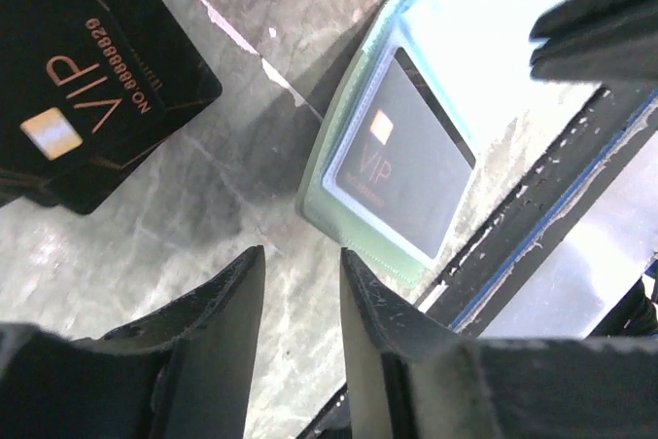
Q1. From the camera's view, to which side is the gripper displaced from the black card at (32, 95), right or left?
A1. Right.

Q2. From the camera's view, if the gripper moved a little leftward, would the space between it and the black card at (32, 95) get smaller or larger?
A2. Smaller.

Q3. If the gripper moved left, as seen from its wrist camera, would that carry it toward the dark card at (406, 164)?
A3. No.

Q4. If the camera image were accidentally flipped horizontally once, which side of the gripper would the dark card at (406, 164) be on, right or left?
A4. Left.

